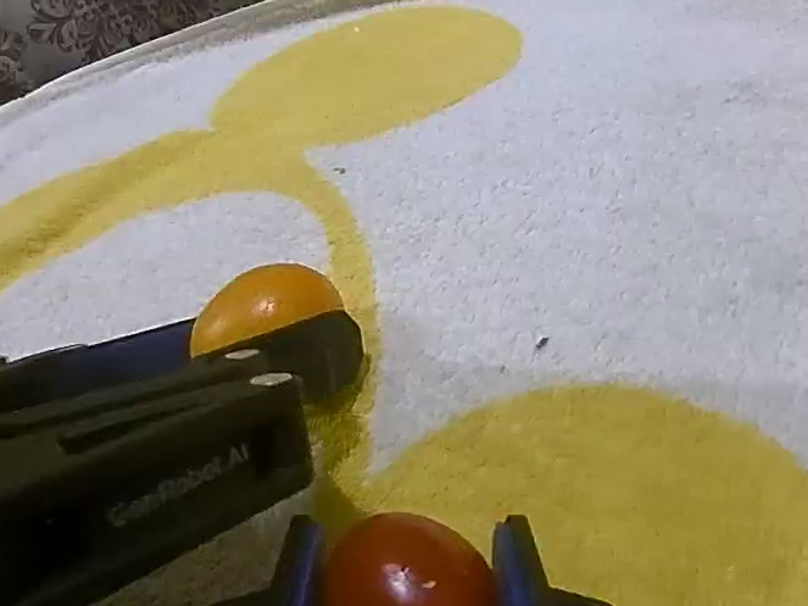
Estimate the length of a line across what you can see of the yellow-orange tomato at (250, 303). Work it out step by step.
True span ~ 3.7 cm
Edge pixels: (195, 323), (326, 278)
Span in pixels = sqrt((326 - 195)**2 + (323 - 278)**2) = 139 px
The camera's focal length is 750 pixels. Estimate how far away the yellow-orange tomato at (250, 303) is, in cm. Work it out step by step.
Depth = focal length * true span / span in pixels = 750 * 3.7 / 139 = 20.0 cm
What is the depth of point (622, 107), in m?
0.24
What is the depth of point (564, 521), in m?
0.15
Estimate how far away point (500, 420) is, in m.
0.17
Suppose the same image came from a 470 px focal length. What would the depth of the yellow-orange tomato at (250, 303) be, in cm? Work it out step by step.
Depth = focal length * true span / span in pixels = 470 * 3.7 / 139 = 12.5 cm
